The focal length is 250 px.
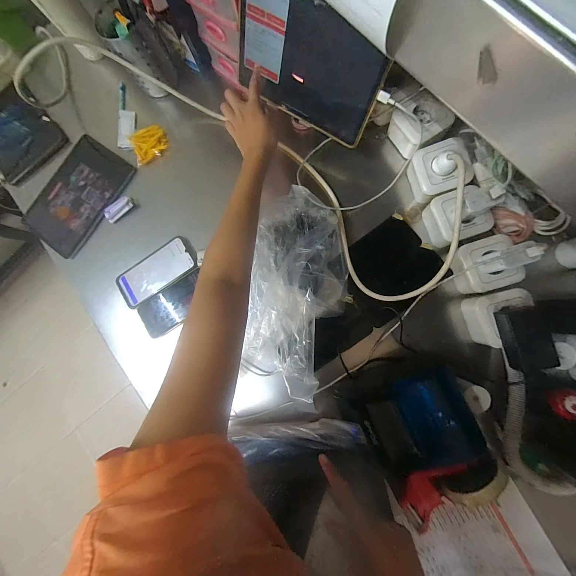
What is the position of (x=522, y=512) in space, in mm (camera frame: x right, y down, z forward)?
(364, 349, 387)

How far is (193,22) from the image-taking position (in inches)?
18.86

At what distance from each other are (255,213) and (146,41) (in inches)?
17.48

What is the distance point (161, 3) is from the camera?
0.434m

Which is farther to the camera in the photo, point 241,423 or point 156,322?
point 156,322

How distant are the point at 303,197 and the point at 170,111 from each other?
1.232ft

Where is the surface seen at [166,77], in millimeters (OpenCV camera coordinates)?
(-257, -444, 526)

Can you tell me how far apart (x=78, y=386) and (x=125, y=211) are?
4.829ft

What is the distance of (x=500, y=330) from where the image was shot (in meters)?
0.384

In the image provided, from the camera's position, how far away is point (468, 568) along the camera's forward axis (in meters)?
0.392

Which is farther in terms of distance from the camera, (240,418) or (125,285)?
(125,285)

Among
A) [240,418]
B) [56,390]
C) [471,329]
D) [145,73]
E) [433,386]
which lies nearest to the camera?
[433,386]

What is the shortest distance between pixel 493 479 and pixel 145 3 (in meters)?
0.898

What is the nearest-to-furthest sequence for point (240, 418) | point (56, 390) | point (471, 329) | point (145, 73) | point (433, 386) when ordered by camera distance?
point (433, 386)
point (471, 329)
point (240, 418)
point (145, 73)
point (56, 390)

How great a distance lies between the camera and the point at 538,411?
1.315 feet

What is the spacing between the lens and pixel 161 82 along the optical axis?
0.527 m

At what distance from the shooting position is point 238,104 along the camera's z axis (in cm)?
41.3

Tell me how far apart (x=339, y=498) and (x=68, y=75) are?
39.62 inches

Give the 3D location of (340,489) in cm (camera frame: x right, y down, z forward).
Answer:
(6.3, 24.1, 29.8)

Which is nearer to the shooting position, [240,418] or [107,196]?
[240,418]

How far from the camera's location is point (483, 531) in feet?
1.298

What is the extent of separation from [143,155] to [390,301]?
589mm

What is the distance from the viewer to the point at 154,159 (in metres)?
0.550
